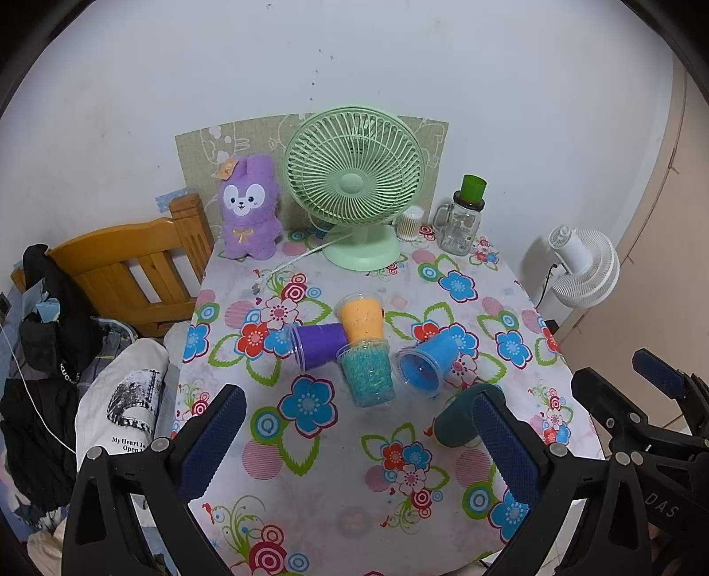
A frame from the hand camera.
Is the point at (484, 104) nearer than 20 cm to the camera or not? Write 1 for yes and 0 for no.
0
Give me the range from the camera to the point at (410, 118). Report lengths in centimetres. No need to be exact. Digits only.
48
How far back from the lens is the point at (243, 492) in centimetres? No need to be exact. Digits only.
28
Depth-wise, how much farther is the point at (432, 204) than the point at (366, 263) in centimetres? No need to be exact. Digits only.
10
